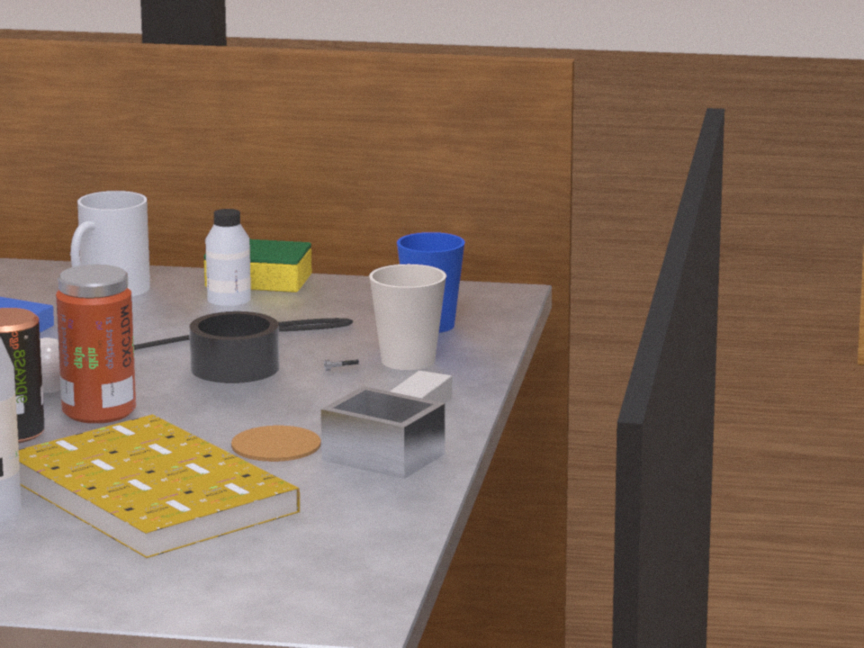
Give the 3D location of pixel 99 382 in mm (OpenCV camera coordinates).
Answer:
(-331, 59, 2674)

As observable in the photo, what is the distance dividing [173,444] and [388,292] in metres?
0.344

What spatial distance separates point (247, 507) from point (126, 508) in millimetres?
109

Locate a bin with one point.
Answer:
[383,432]

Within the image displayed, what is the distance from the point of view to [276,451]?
8.565 feet

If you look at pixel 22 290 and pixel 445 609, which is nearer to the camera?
pixel 22 290

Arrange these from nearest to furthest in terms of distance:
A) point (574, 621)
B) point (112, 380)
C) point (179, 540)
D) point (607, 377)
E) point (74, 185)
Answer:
1. point (179, 540)
2. point (112, 380)
3. point (74, 185)
4. point (574, 621)
5. point (607, 377)

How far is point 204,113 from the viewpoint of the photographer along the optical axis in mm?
3214

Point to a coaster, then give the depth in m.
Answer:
(275, 443), 2.631 m

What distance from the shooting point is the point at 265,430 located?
2664 millimetres

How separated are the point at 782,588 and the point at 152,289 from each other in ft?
4.047

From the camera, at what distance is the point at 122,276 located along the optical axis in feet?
8.754

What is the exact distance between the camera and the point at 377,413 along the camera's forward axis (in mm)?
2633

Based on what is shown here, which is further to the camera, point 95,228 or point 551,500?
point 551,500

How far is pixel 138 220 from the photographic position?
10.037 ft

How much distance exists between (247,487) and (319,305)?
0.605m

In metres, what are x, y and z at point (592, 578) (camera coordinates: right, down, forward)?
(0.236, 0.373, 3.945)

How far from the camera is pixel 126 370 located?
2688 millimetres

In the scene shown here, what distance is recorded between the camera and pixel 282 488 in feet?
8.094
